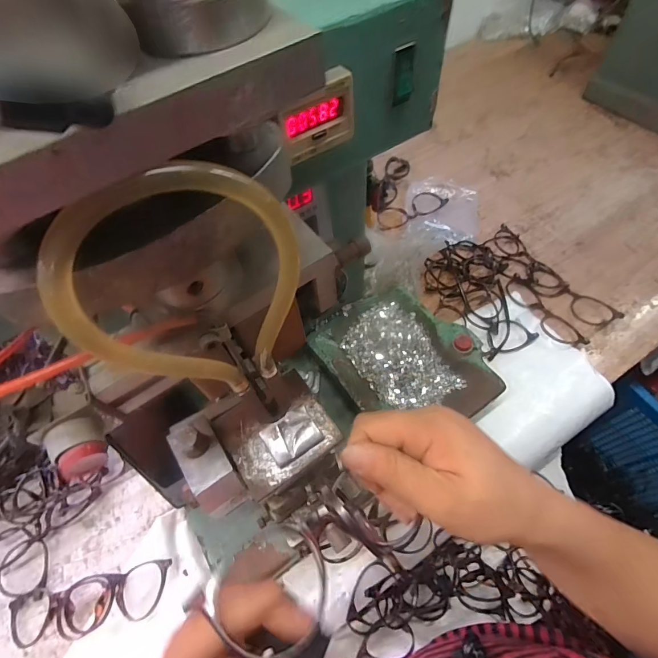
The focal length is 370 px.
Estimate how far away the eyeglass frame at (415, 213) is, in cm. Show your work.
Edges: (376, 219), (448, 199)
True span ≈ 15.1 cm
Span in the image = √((448 - 376)² + (219 - 199)²) = 75 px
Depth = focal length · true span / span in the image = 370 · 15.1 / 75 = 74.5 cm
